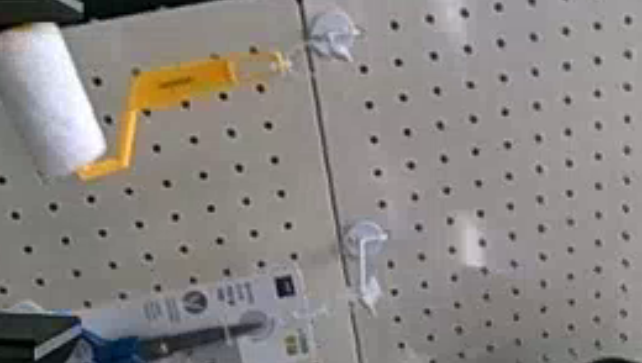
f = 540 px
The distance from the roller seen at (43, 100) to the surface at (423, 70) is 0.28 metres.
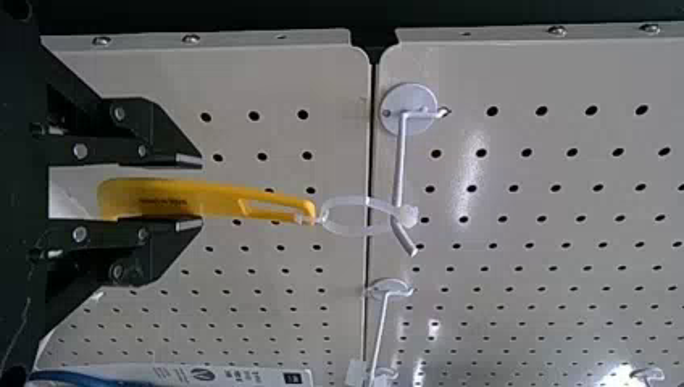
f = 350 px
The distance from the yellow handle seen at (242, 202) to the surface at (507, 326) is 0.32 metres.
